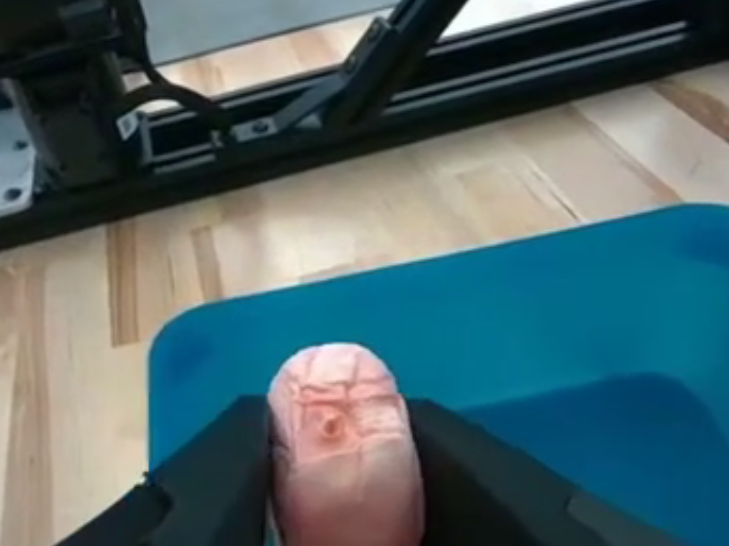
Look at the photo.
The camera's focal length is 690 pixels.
What distance is point (x=526, y=508) from the camera at? In cm, please.
7.0
Where along the depth axis is point (x=147, y=124), counting from the camera? In cm, please.
37.8
Where along the depth axis is point (x=328, y=32), counting from the camera? In cm, please.
51.8
